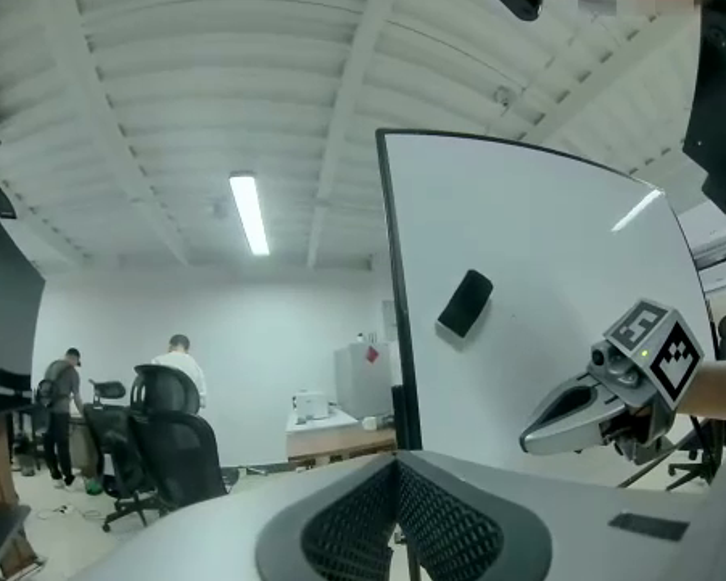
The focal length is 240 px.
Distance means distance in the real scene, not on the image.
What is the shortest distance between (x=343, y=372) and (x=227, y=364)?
4.887 feet

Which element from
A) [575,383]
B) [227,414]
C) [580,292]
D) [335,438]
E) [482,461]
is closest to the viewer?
[575,383]

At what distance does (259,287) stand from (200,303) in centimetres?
82.9

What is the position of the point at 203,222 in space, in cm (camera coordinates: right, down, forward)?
(-190.5, -84.3, 271.1)

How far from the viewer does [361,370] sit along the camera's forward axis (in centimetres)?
271.3

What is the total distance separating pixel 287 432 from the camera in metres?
1.700

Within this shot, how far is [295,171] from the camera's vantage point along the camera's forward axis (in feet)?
7.214

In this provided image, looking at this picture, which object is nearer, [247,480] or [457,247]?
[457,247]

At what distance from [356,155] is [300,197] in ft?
2.539

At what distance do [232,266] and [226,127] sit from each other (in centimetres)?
203.3

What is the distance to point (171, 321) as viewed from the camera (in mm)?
2821

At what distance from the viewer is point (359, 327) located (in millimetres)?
3505

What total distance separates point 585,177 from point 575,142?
2.060m

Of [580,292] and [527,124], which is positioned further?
[527,124]

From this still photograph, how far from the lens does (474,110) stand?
1587 mm

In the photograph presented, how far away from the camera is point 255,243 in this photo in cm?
249.0

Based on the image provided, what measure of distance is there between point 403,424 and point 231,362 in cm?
315.7

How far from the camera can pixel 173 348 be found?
5.464ft

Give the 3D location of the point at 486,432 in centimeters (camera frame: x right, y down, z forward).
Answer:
(19.9, 22.8, 32.0)

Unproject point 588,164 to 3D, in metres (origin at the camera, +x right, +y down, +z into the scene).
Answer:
(0.683, -0.430, 0.548)

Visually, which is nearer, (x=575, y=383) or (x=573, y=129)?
(x=575, y=383)

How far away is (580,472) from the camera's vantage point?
27.3cm

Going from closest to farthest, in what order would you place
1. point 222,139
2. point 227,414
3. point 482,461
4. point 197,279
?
point 482,461 → point 222,139 → point 227,414 → point 197,279
